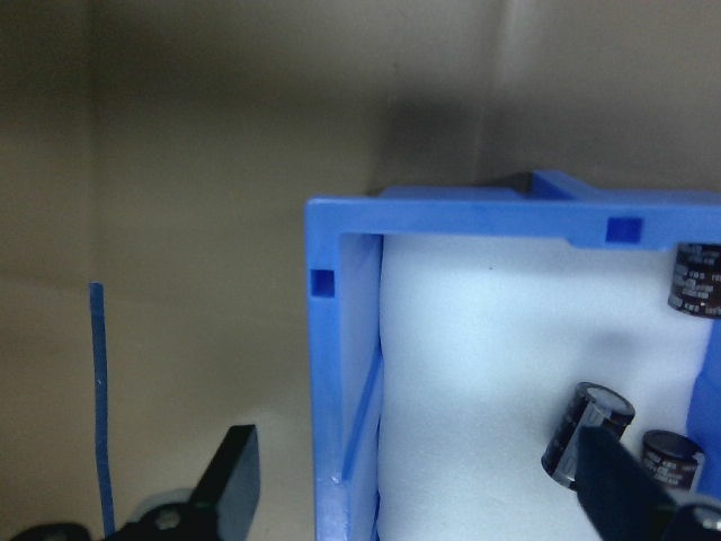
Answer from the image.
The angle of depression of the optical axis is 73 degrees.
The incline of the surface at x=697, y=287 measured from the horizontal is 41 degrees.
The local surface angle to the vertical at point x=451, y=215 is 84 degrees.
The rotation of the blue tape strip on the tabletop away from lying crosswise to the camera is 85 degrees.
